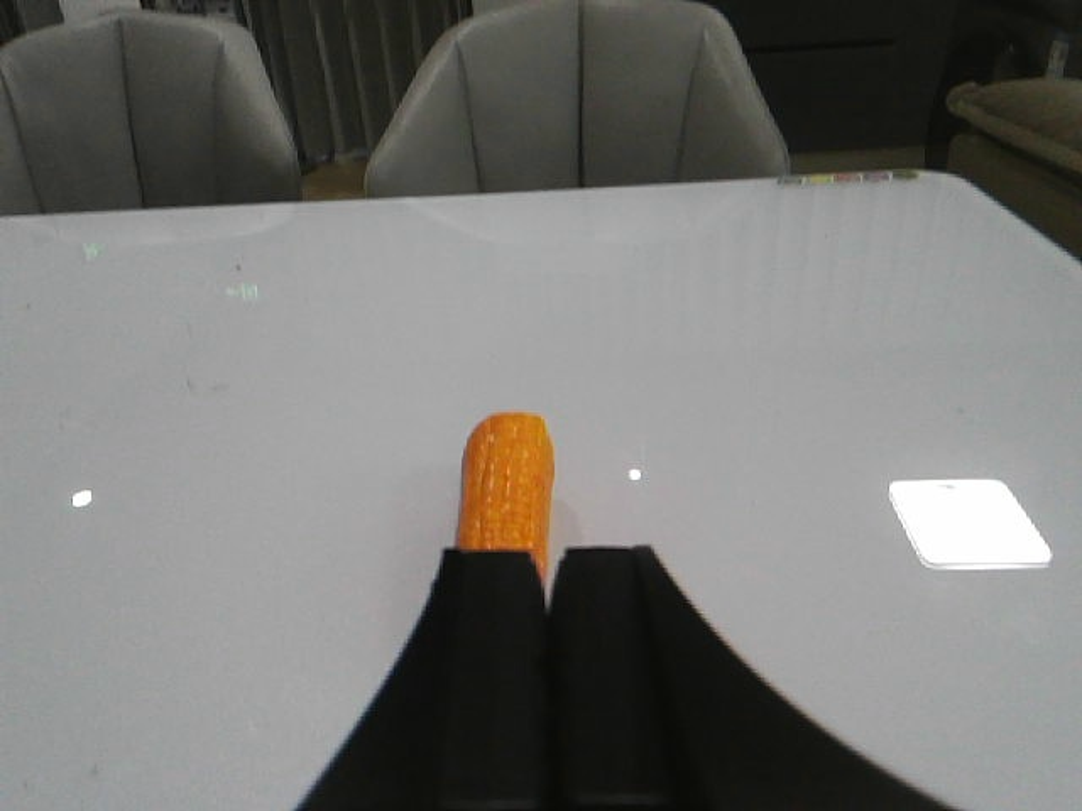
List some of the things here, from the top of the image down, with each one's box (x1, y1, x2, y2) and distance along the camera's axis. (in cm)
gray chair: [365, 0, 788, 196], 100.5 cm
gray chair: [0, 12, 299, 215], 114.2 cm
orange carrot: [456, 412, 555, 580], 36.2 cm

